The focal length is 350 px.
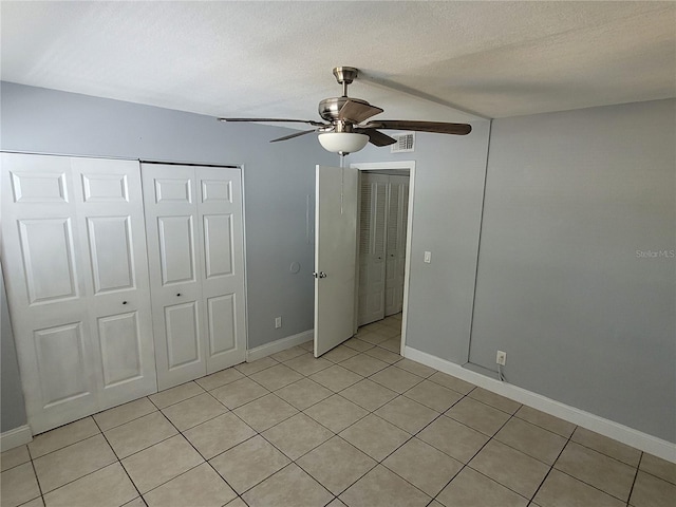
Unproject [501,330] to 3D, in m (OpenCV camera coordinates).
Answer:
(1.43, 0.67, 3.09)

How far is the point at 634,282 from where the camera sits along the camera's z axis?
7.88 feet

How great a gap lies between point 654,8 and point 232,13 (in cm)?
143

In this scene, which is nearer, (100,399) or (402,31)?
(402,31)

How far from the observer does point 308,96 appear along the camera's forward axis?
2.38 metres

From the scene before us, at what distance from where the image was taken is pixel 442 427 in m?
2.67

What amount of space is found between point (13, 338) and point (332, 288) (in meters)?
2.55

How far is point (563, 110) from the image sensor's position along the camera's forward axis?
101 inches

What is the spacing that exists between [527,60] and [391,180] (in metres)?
3.08

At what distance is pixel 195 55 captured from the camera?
1.66 meters

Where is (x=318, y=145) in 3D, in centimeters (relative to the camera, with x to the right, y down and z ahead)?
(-21, -118, 385)

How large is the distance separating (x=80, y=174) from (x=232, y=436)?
213 cm

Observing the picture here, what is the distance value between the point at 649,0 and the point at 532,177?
69.4 inches

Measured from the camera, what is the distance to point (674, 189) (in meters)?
2.22

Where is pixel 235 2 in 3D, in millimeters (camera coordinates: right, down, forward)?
(-348, -847, 1189)

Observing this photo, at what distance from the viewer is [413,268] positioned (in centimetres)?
366

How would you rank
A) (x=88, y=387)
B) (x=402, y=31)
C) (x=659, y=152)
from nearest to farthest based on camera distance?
(x=402, y=31) < (x=659, y=152) < (x=88, y=387)

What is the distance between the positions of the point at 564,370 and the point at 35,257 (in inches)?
155

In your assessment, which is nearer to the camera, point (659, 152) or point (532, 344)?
point (659, 152)

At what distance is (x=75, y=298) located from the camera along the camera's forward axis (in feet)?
8.36

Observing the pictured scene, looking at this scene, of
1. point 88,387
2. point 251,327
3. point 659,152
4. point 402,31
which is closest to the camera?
point 402,31

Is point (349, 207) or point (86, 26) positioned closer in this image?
point (86, 26)

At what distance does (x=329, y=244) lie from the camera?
12.0 feet
